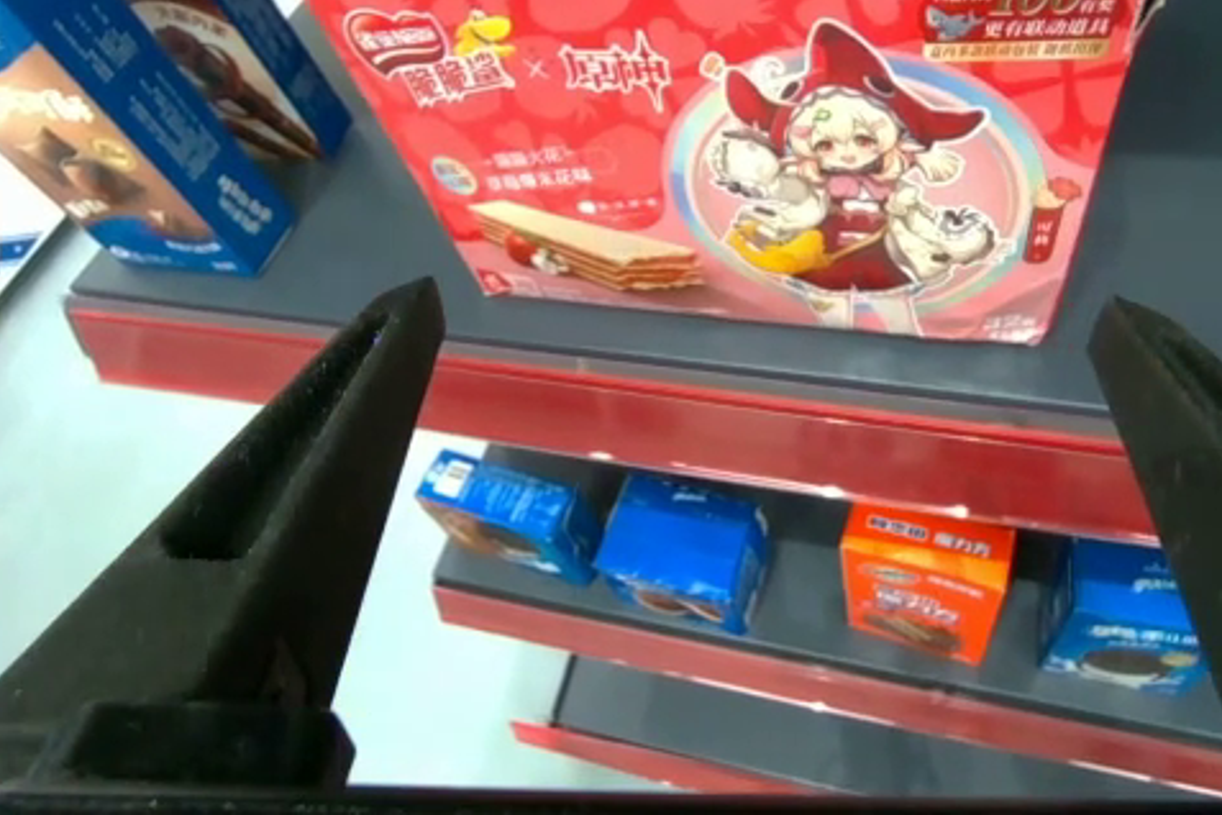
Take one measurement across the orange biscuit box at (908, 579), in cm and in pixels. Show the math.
Actual size ≈ 10.0 cm
Edges: (844, 566), (1002, 598)
Apparent size = √((1002 − 844)² + (598 − 566)²) = 161 px
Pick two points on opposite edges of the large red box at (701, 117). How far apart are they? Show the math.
Actual size ≈ 22.3 cm
Edges: (380, 117), (1110, 117)
Apparent size = 1110 − 380 = 730 px
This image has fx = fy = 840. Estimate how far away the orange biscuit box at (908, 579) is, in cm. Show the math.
Depth = focal length × actual size / apparent size = 840 × 10.0 / 161 = 52.2 cm
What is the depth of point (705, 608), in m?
0.65
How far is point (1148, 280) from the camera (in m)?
0.31
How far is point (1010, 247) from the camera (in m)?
0.26
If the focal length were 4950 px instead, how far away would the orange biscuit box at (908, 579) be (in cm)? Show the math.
Depth = focal length × actual size / apparent size = 4950 × 10.0 / 161 = 307.5 cm
